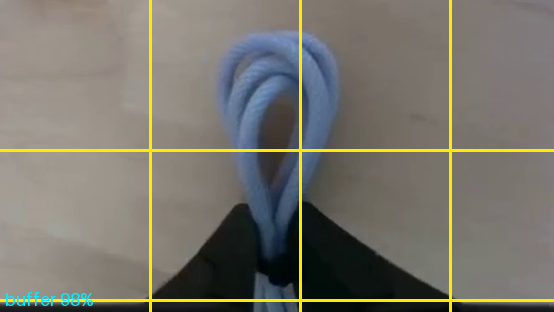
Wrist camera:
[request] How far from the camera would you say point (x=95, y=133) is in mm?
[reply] 105 millimeters
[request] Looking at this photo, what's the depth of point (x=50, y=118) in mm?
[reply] 105 millimeters
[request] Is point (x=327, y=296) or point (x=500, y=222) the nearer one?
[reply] Point (x=327, y=296)
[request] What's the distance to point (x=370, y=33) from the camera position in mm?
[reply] 92 millimeters
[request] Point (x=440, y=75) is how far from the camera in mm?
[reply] 94 millimeters
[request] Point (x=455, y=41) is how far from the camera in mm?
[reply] 92 millimeters
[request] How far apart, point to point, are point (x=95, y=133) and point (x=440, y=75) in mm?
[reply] 86 millimeters
